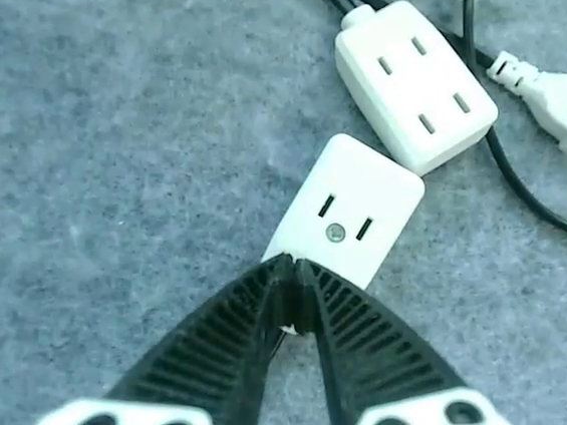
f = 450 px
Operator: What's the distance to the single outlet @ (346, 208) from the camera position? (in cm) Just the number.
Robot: 11.5
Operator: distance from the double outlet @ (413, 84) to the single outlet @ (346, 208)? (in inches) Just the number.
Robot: 1.6
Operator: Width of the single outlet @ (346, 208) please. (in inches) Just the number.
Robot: 1.1
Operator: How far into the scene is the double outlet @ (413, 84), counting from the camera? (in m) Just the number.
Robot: 0.128
